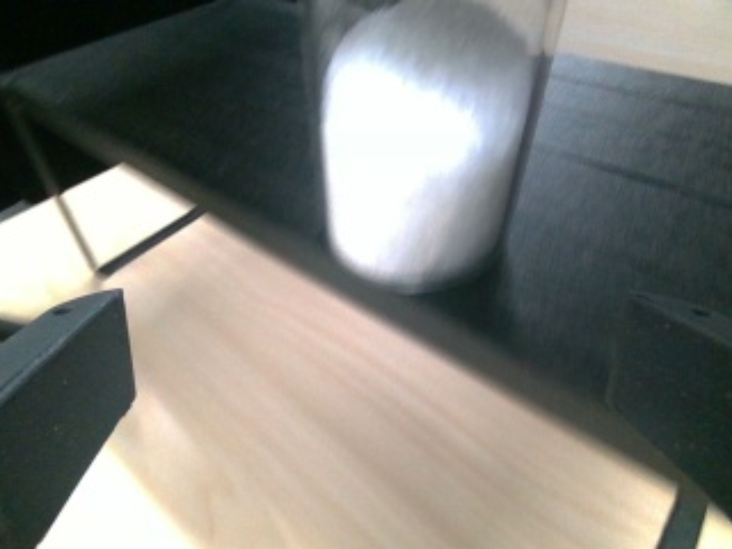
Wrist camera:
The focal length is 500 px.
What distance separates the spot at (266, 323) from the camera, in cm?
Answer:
Roughly 45.7cm.
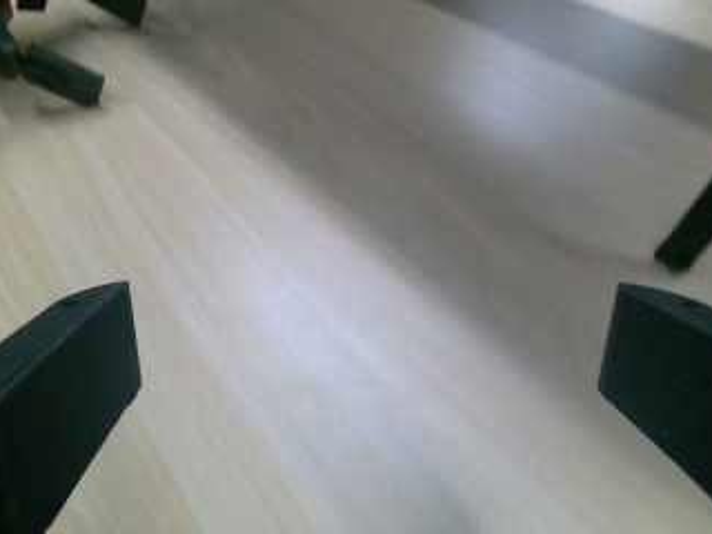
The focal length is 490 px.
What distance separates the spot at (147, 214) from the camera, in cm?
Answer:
Roughly 22.6cm.
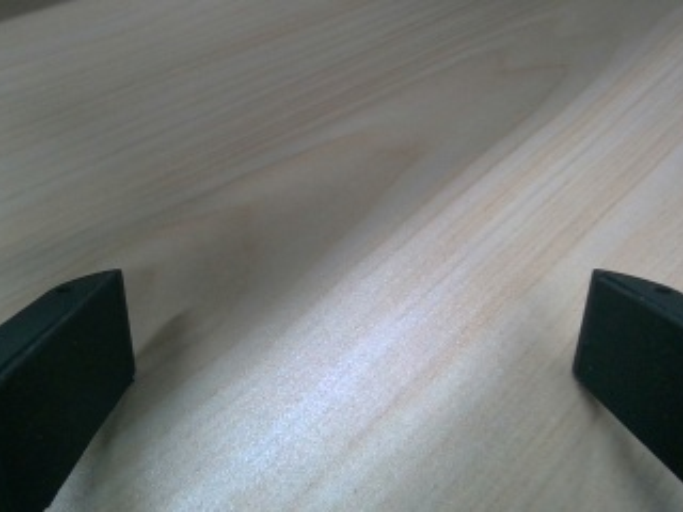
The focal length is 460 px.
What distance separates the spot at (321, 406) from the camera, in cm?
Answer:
Roughly 11.7cm.
